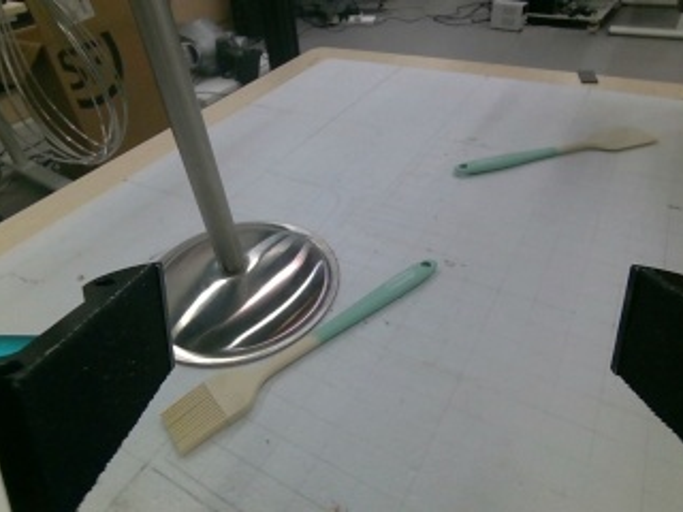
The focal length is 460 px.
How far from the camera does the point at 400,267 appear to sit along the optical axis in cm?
34.1

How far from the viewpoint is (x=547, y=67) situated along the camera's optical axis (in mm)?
2267

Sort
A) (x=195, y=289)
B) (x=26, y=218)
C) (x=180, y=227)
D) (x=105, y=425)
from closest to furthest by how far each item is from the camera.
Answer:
(x=105, y=425) → (x=195, y=289) → (x=180, y=227) → (x=26, y=218)

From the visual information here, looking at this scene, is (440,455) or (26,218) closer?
(440,455)

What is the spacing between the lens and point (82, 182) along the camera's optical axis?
0.492 m

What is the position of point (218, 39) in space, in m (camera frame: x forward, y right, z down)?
(2.331, -0.618, -1.092)

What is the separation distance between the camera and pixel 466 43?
2642 mm

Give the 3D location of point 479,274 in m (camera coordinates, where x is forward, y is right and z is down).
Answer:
(0.329, 0.098, 0.013)

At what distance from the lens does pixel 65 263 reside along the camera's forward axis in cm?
37.6

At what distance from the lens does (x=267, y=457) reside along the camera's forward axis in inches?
9.38

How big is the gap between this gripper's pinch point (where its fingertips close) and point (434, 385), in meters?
0.169

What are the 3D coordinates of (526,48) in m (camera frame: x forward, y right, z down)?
(2.503, 1.007, -1.135)

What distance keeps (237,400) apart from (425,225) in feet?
0.664

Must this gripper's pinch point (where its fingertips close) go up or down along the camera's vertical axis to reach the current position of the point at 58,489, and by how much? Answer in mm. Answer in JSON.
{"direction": "down", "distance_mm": 24}

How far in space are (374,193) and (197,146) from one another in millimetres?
191

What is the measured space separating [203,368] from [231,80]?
7.692ft

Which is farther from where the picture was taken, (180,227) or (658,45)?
(658,45)

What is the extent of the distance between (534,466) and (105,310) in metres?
0.220

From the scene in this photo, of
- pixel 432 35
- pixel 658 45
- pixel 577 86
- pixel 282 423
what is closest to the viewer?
pixel 282 423

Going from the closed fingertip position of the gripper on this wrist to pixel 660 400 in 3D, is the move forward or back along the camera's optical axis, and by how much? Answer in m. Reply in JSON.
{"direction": "back", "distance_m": 0.032}

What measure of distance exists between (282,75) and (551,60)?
2110 millimetres

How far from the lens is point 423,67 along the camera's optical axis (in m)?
0.707

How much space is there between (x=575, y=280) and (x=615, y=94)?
346 millimetres

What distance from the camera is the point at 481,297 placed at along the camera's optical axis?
0.312m

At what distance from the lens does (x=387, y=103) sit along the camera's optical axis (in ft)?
1.877

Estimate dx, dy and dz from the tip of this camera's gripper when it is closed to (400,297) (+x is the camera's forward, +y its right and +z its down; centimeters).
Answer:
(20.4, 2.9, 2.1)

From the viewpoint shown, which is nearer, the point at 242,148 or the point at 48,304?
the point at 48,304
